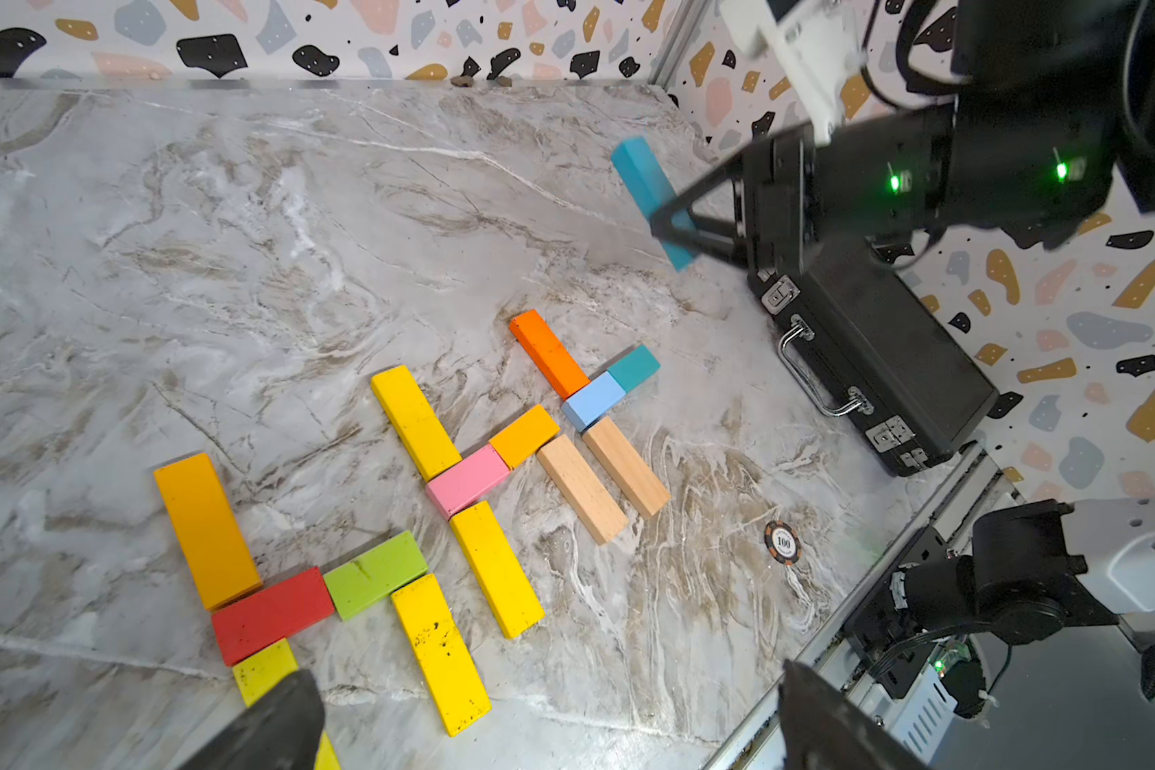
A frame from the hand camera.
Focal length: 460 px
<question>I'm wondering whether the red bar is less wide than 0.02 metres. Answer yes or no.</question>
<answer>no</answer>
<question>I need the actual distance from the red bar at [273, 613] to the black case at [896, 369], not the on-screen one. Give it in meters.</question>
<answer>roughly 0.633 metres</answer>
